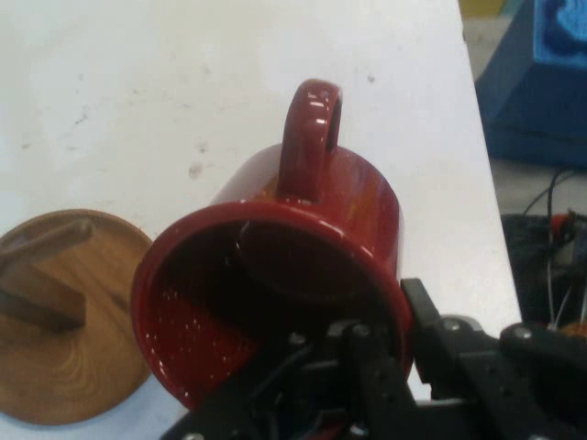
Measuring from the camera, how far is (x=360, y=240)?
14.9cm

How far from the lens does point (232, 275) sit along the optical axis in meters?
0.23

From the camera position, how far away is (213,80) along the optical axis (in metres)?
0.47

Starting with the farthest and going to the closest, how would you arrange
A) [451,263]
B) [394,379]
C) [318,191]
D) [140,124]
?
[140,124] > [451,263] > [318,191] > [394,379]

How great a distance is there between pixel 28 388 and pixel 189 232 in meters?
0.29

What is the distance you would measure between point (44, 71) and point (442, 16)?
35.1 cm

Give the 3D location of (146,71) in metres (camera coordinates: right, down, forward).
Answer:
(-0.126, -0.127, 0.477)

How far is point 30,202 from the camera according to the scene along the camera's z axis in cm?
43.3

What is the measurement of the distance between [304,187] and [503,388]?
0.07m

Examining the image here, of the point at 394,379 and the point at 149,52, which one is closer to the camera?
the point at 394,379

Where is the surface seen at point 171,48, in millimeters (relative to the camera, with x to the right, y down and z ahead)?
(-107, -149, 486)

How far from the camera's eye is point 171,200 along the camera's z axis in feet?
1.43

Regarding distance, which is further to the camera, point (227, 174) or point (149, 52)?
point (149, 52)

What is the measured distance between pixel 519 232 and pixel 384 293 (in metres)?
0.71

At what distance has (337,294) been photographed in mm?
231

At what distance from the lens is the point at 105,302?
393mm

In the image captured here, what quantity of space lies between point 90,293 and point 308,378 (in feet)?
0.99

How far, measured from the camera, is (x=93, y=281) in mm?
398

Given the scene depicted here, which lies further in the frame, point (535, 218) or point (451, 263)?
point (535, 218)

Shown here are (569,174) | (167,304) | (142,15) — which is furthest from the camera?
(569,174)

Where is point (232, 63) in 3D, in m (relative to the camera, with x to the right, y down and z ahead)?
(-0.053, -0.135, 0.481)

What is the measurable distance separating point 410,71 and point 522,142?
571mm

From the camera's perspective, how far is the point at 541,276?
0.72 m
